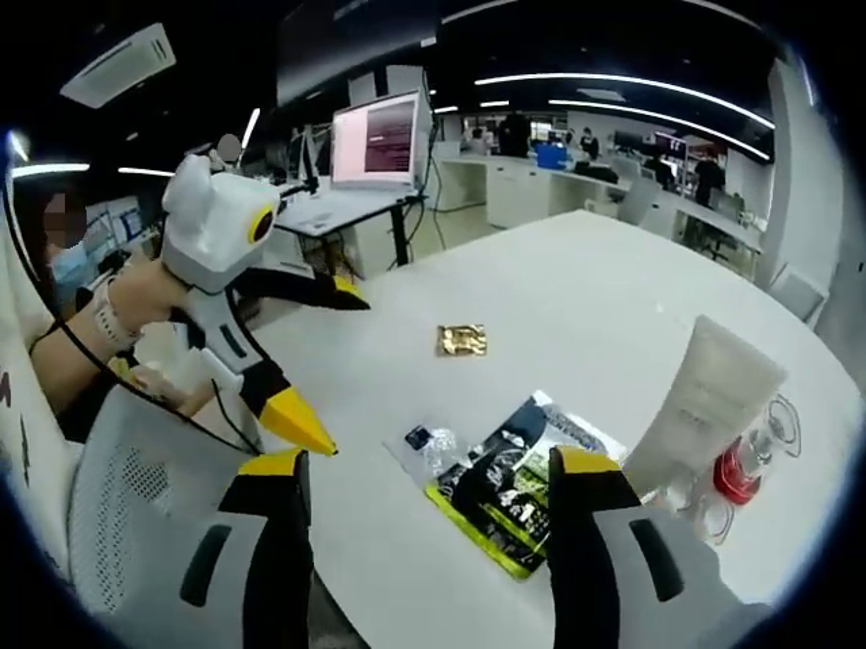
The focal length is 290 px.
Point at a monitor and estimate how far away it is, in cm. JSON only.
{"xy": [374, 134], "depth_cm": 57.6}
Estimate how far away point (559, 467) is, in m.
0.086
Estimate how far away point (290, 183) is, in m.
1.140
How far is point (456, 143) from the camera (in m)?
3.147
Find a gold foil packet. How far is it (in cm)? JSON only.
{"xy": [464, 338], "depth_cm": 38.0}
